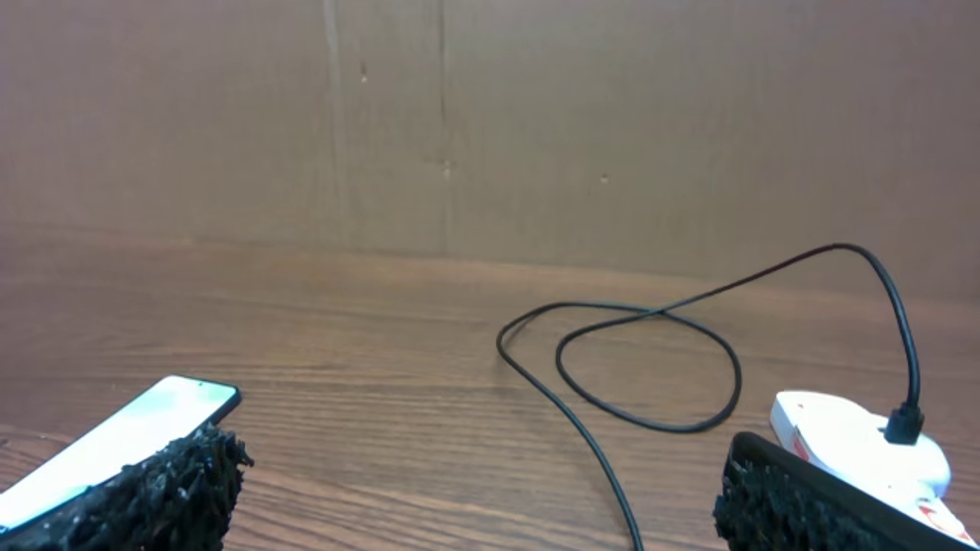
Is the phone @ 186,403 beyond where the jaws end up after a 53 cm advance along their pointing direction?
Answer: Nope.
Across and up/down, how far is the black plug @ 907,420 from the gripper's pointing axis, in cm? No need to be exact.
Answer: Right 23 cm / down 11 cm.
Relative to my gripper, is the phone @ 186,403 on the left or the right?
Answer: Left.
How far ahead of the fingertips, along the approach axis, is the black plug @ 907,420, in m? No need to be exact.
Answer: 0.14 m.
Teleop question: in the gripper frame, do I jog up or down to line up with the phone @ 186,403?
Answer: Down.
